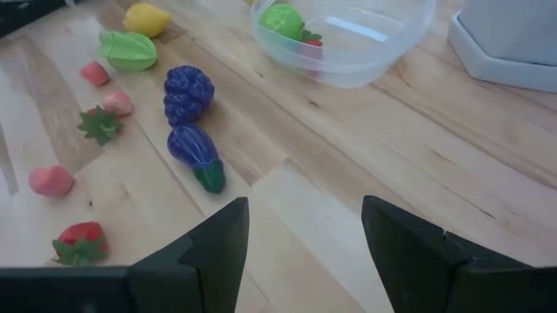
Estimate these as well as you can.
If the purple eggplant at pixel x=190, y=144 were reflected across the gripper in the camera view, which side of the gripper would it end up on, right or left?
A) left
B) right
B
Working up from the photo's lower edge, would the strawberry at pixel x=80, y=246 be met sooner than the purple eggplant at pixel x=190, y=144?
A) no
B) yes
B
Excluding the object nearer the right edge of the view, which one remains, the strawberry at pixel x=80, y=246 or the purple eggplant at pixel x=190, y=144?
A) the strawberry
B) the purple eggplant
A
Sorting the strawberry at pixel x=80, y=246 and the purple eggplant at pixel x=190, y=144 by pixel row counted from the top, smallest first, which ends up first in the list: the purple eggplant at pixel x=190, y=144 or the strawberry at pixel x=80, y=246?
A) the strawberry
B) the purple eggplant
B
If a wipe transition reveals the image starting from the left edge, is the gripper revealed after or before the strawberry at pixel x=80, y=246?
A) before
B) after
B
